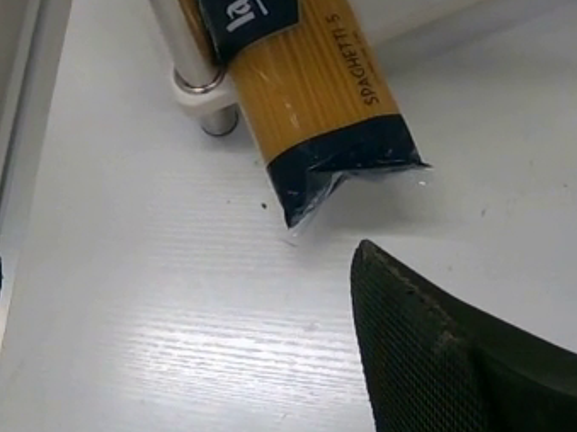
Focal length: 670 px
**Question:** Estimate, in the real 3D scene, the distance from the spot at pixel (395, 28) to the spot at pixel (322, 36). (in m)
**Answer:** 0.058 meters

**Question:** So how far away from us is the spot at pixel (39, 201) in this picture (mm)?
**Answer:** 434 millimeters

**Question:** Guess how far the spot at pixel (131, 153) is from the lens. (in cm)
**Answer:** 44.0 centimeters

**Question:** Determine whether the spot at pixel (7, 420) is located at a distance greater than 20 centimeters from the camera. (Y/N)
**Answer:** Y

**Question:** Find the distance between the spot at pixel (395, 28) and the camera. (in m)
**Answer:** 0.387 meters

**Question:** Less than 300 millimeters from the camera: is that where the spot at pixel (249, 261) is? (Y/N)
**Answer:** N

